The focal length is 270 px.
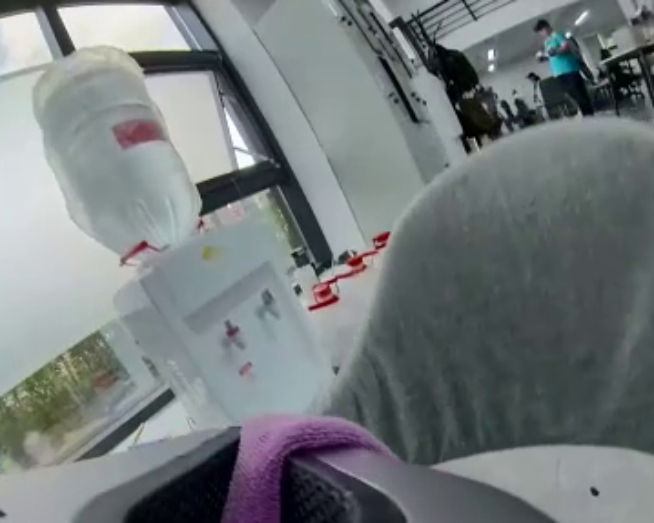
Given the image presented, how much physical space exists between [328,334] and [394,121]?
99.9 centimetres

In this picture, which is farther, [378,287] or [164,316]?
[164,316]

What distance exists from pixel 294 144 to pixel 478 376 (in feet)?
5.144

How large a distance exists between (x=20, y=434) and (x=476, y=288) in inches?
56.43

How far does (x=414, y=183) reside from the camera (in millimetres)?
1340

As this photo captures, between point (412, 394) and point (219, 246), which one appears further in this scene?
point (219, 246)

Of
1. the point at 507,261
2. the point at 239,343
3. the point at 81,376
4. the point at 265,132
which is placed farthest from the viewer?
the point at 265,132

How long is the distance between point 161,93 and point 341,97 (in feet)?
3.084

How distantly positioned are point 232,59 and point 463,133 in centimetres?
200.8

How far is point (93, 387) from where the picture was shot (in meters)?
0.775

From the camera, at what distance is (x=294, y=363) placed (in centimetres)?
59.8

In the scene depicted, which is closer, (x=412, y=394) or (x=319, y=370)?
(x=412, y=394)

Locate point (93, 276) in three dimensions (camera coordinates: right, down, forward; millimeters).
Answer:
(-894, 35, 821)

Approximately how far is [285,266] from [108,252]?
813 millimetres

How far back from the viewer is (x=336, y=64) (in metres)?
1.244

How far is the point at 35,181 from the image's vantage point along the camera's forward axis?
26.70 inches

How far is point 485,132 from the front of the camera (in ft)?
8.143

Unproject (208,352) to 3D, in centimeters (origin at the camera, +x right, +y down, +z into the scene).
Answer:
(-20.3, 16.0, 43.1)

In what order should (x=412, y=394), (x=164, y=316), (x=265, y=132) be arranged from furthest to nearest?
(x=265, y=132), (x=164, y=316), (x=412, y=394)

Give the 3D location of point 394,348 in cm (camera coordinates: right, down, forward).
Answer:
(6.4, 7.8, 24.9)

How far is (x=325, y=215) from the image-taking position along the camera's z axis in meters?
1.672

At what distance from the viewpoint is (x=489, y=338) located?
230mm

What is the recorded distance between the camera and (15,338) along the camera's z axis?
0.542m
